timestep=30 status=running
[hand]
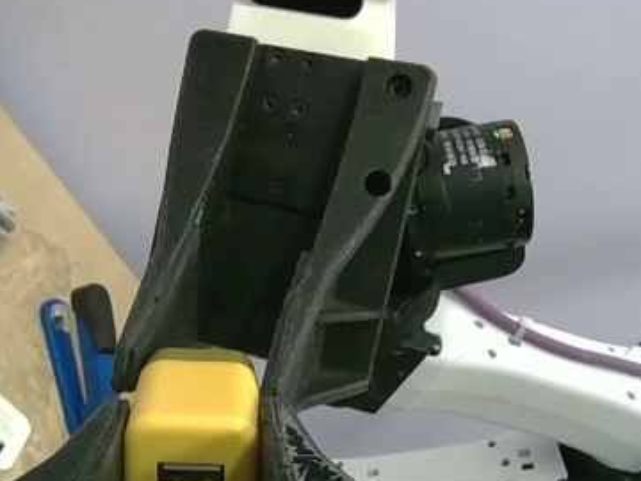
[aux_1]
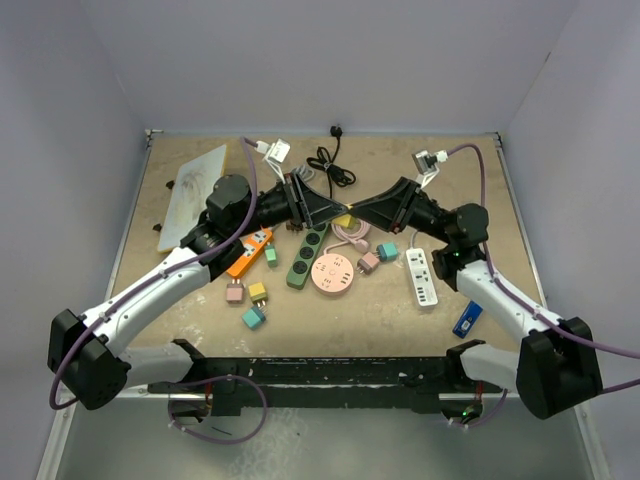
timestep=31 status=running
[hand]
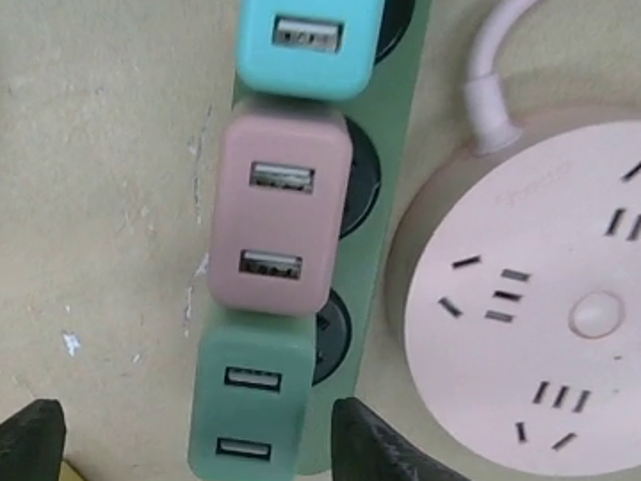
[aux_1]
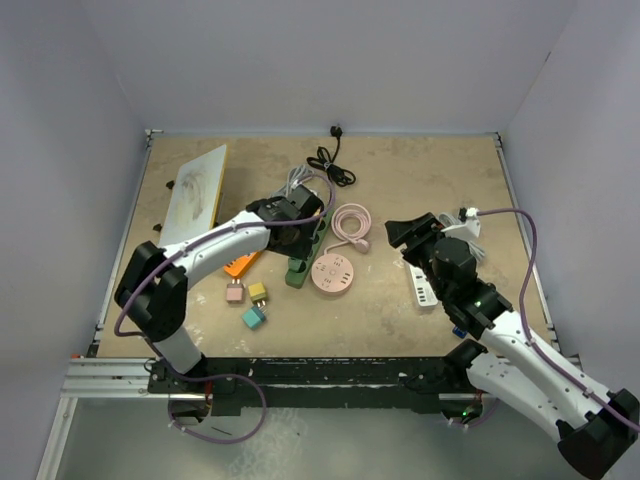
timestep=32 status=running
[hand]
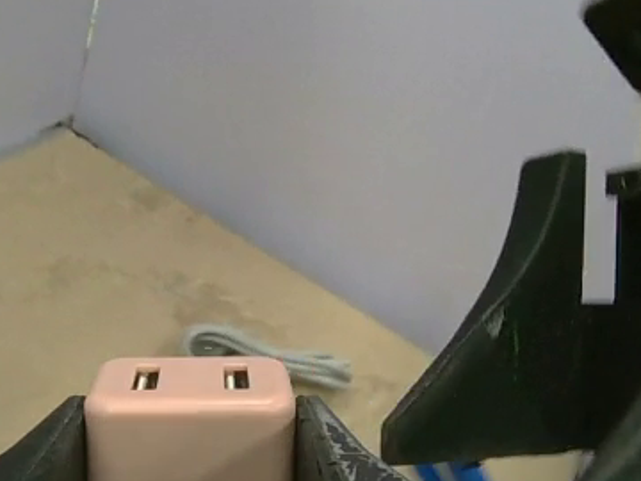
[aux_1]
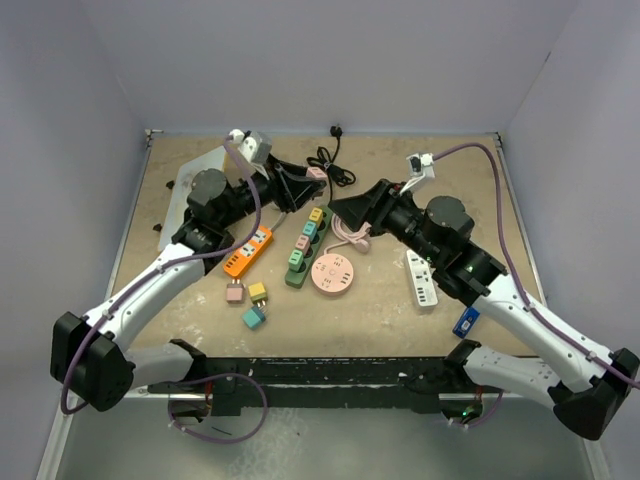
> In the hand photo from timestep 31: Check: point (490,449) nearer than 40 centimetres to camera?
yep
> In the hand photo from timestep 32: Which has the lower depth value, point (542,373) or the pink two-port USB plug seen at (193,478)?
the pink two-port USB plug seen at (193,478)
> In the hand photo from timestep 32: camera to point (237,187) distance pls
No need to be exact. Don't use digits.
eighty-five centimetres
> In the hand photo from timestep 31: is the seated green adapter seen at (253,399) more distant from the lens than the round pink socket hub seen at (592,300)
nope
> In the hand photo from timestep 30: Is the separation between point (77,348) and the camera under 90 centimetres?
yep
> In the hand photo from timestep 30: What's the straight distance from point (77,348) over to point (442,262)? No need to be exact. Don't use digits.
thirty-seven centimetres
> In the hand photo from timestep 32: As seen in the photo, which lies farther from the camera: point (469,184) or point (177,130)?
point (177,130)
